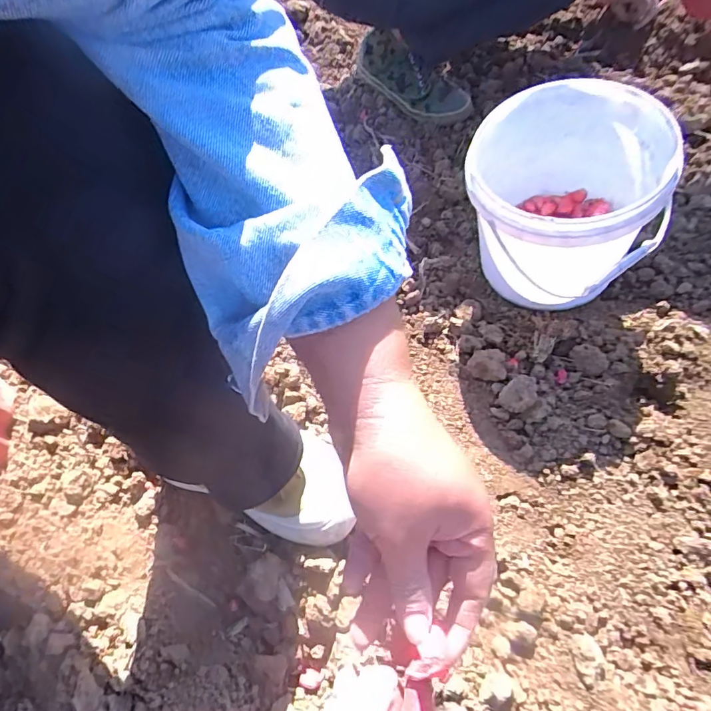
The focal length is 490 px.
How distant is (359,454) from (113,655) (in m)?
0.429

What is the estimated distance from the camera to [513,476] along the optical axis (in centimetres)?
57.6

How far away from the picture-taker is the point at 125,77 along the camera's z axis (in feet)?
0.631

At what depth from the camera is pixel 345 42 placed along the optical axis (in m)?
1.082

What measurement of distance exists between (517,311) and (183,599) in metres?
0.538

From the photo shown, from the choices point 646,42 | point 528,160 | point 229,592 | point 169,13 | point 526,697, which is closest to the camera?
point 169,13

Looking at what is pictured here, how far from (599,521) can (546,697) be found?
183 mm

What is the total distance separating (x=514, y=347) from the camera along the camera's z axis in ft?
2.131

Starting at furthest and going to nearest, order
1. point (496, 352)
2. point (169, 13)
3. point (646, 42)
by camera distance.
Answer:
1. point (646, 42)
2. point (496, 352)
3. point (169, 13)

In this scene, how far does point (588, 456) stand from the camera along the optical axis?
55.3cm

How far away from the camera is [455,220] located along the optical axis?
0.789 meters

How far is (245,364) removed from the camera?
0.230 meters

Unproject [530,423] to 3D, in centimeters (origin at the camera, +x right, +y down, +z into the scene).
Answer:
(20.9, 8.1, 58.1)

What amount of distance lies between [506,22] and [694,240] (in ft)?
1.423

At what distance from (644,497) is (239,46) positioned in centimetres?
58.0

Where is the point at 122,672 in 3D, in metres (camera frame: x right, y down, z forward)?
(-0.222, 0.302, 0.462)

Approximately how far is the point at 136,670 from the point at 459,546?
1.304ft

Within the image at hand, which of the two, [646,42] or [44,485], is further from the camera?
[646,42]

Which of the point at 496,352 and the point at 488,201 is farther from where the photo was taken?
the point at 496,352

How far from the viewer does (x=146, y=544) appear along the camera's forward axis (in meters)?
0.558

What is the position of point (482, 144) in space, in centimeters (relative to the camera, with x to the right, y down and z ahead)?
(15.7, -25.9, 59.8)

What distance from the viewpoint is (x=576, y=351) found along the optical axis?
621 millimetres

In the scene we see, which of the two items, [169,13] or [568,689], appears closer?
[169,13]
